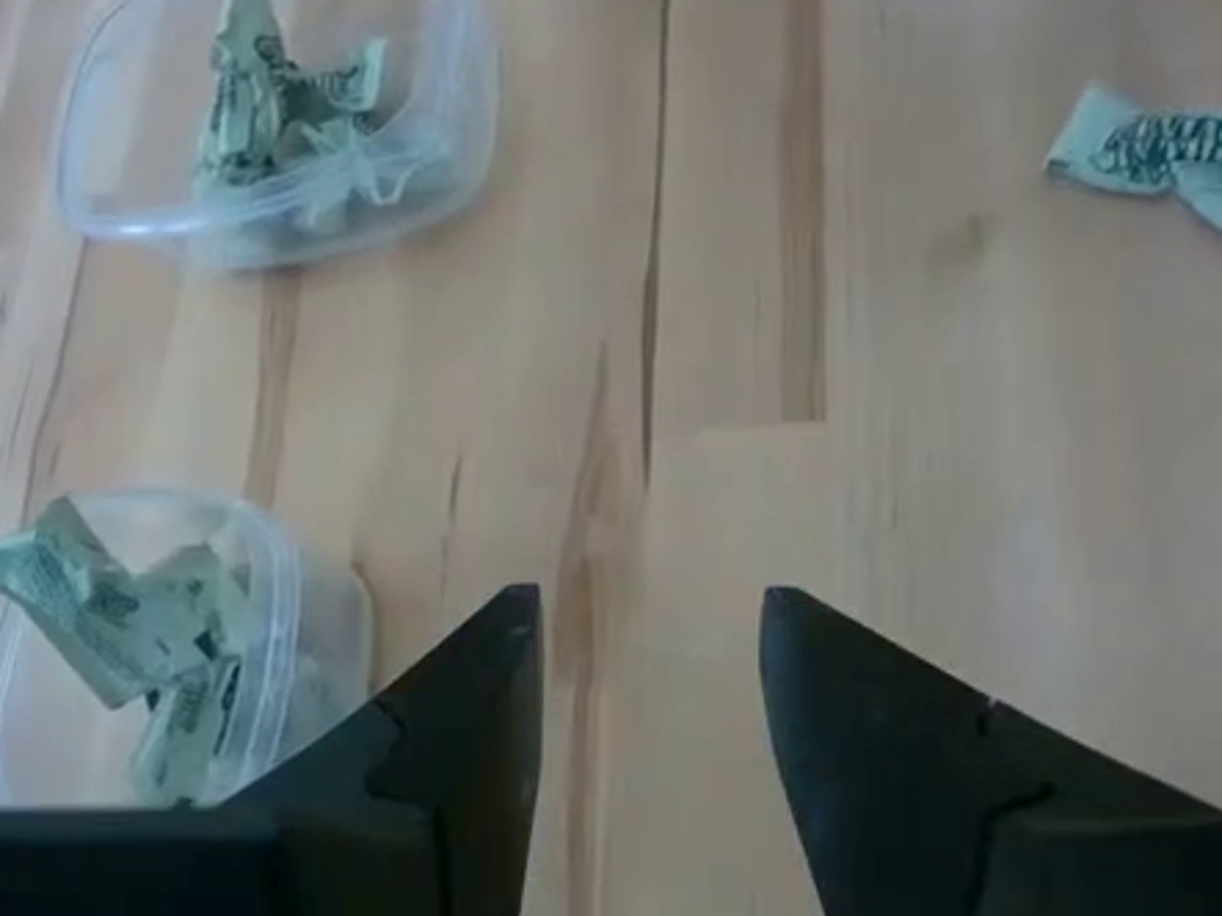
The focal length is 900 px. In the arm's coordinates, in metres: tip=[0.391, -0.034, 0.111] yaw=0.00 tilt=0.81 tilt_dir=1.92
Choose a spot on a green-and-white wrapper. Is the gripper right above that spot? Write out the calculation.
Green-and-white wrapper: at (1206, 153)
Going straight down, the gripper lands at: (778, 720)
Offset right in the picture ≈ 0.104 m
Offset up in the picture ≈ 0.110 m
Picture right, in the arm's axes = (cos(yaw), sin(yaw)) = (cos(0.00), sin(0.00)) = (1.000, 0.000)
Picture up, in the arm's axes = (-sin(yaw), cos(yaw)) = (0.000, 1.000)
Move = offset right × picture right + offset up × picture up = 0.104 × (1.000, 0.000) + 0.110 × (0.000, 1.000) = (0.104, 0.110) m
Target = tip + move = (0.391, -0.034) + (0.104, 0.110) = (0.495, 0.076) m
Distance to move = √(0.104² + 0.110²) = 0.151 m
Lined up (within 0.02 m)? 0.151 ≥ 0.02, so no
